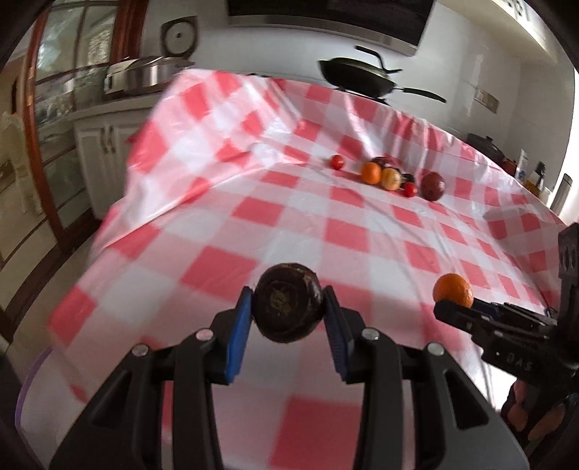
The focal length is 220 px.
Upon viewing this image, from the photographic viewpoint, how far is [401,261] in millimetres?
245

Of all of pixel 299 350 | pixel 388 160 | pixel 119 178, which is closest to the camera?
pixel 299 350

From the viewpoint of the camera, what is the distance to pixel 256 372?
0.420ft

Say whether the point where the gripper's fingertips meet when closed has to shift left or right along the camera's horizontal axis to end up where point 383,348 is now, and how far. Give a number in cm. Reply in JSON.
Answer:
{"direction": "right", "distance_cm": 3.3}

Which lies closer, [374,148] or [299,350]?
[299,350]

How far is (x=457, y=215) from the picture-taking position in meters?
0.418

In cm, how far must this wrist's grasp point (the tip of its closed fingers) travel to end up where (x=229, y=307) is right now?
6.0

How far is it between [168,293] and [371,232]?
246 mm

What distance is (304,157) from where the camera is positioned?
44.0cm

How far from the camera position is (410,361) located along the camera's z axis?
0.065 metres

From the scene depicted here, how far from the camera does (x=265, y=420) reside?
0.338 feet

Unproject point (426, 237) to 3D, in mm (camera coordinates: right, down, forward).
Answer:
(213, -1, 300)

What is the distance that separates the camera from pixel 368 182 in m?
0.408

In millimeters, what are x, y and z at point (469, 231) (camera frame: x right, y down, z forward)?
(389, -14, 366)

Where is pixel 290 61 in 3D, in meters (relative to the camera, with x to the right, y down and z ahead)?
(0.009, -0.855, 0.830)

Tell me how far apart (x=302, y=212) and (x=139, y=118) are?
746mm

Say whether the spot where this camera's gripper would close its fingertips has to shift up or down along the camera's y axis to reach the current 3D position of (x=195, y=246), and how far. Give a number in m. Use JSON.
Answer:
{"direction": "up", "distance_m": 0.027}

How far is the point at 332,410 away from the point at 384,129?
53.9 centimetres

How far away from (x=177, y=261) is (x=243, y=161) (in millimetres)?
205

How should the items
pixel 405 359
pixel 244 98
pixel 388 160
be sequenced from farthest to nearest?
pixel 388 160 > pixel 244 98 > pixel 405 359

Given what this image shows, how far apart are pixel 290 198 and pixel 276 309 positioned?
226 mm

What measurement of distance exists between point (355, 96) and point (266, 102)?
20.7cm

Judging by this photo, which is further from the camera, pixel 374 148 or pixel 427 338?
pixel 374 148

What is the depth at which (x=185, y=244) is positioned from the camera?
8.15 inches

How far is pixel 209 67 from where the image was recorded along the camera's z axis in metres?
0.863

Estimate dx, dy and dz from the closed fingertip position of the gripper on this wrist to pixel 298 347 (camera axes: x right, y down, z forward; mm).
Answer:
(7, 44, 18)
